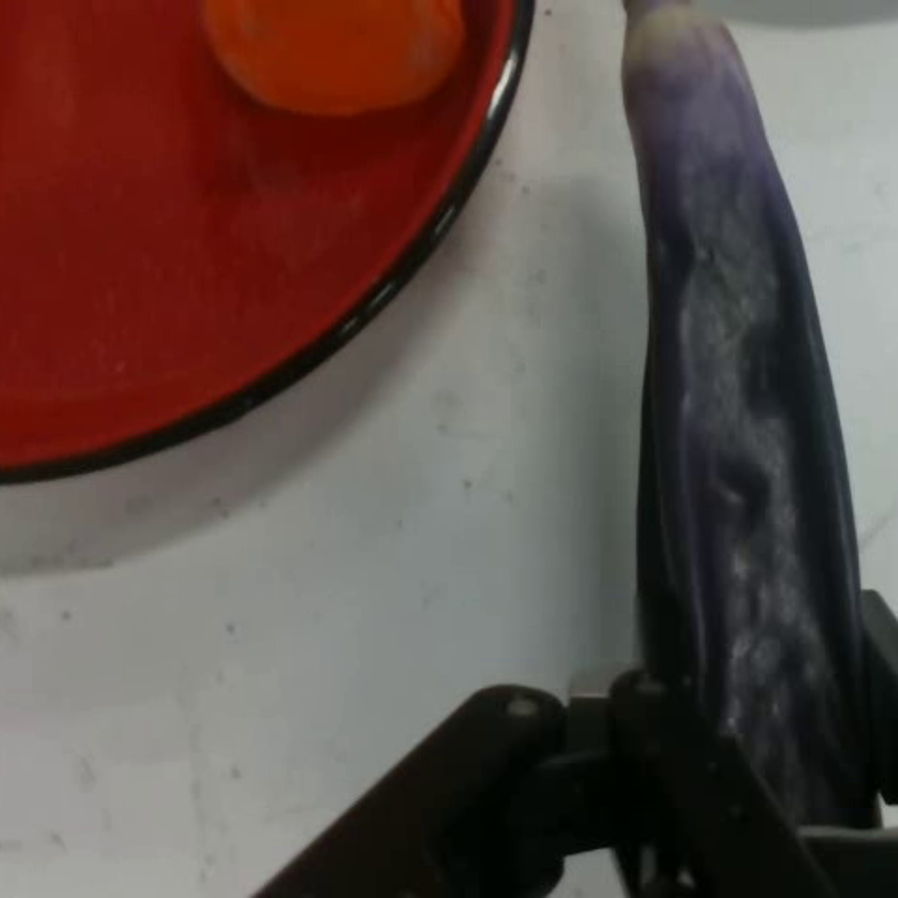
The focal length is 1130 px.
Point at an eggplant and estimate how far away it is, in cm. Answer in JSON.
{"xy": [747, 541], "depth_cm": 16.9}
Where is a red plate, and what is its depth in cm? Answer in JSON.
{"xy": [186, 242], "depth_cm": 29.1}
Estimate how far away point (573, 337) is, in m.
0.274
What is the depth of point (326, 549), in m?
0.270
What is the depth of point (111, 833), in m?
0.261
